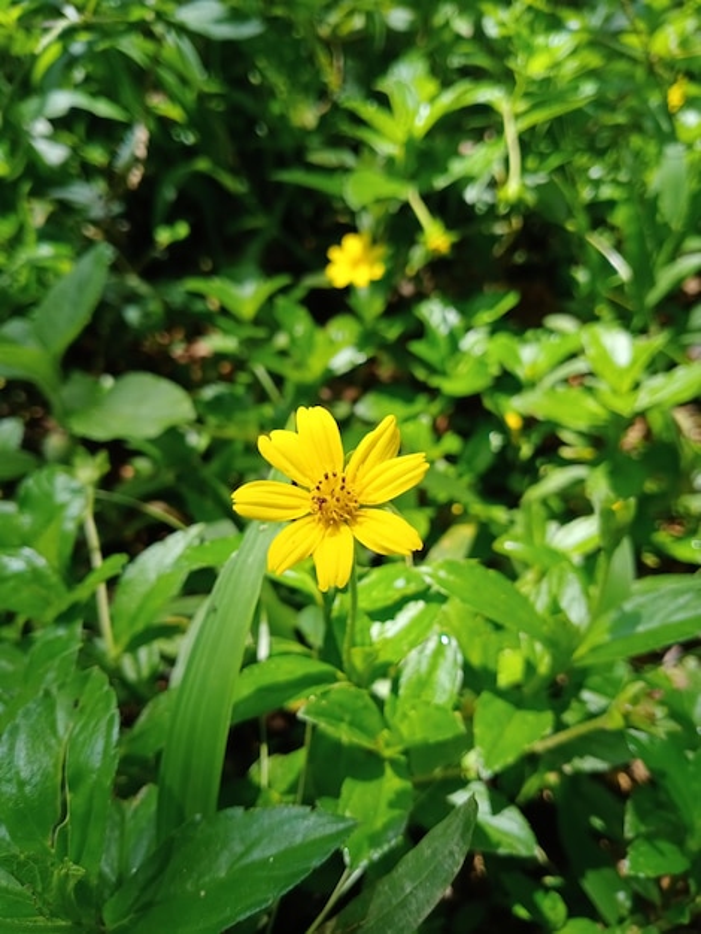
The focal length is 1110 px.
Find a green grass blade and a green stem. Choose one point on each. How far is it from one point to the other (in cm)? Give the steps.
Green grass blade: pixel (209, 687), depth ~ 14.9 cm
Green stem: pixel (96, 564), depth ~ 19.3 cm
Offset across the image ~ 2.8 cm
Depth offset = 19.3 - 14.9 = 4.4 cm
Total distance = sqrt(offset across the image**2 + depth offset**2) = sqrt(2.8**2 + 4.4**2) = 5.2 cm
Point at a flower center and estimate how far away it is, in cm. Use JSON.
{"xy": [333, 500], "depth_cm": 14.0}
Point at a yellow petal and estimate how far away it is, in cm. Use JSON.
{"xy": [270, 502], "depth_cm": 13.8}
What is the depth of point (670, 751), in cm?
15.2
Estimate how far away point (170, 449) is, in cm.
21.8
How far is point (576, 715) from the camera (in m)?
0.166
